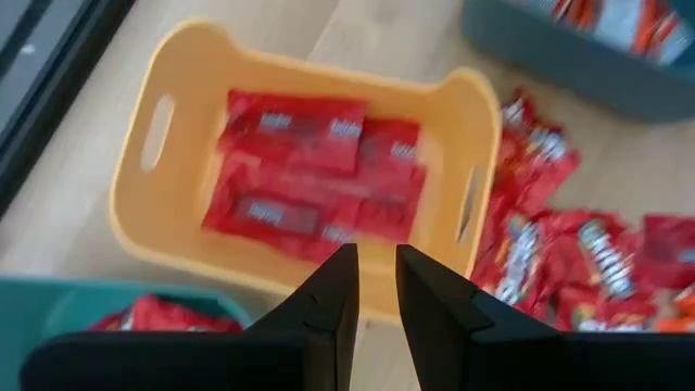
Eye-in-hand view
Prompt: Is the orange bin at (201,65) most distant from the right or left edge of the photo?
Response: Right

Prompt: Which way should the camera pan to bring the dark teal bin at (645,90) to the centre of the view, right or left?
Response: Right

